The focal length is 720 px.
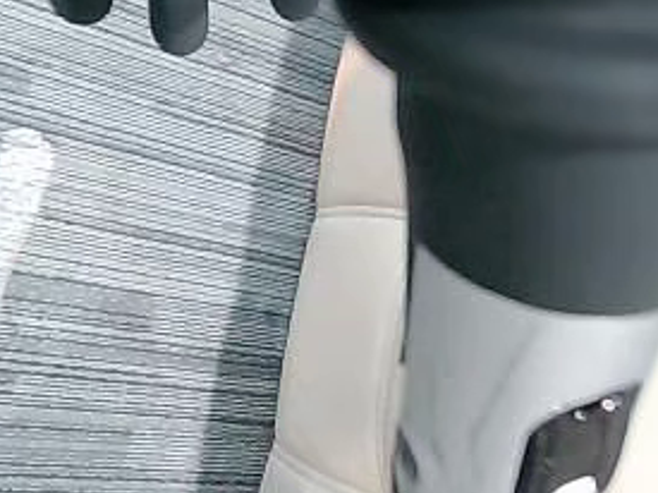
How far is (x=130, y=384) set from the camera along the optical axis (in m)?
0.645

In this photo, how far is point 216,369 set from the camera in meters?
0.687

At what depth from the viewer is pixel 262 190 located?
2.315 feet

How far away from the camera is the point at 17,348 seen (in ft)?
1.952

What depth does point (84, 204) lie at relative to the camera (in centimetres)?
61.7

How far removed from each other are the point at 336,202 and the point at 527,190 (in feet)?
1.980

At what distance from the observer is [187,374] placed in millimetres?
673

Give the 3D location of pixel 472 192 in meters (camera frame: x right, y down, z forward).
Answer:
(0.013, -0.005, 0.068)

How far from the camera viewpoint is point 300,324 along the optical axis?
0.674 metres

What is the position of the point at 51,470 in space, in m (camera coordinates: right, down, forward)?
(-0.232, 0.183, 0.614)

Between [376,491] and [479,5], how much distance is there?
472 millimetres

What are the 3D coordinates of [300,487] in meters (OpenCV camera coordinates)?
(-0.025, 0.187, 0.595)

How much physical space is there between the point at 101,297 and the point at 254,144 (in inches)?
8.06

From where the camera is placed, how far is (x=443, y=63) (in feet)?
0.200

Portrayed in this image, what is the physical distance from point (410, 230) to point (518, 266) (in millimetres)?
14

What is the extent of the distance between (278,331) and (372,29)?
66.5 cm

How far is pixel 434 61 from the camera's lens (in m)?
0.062
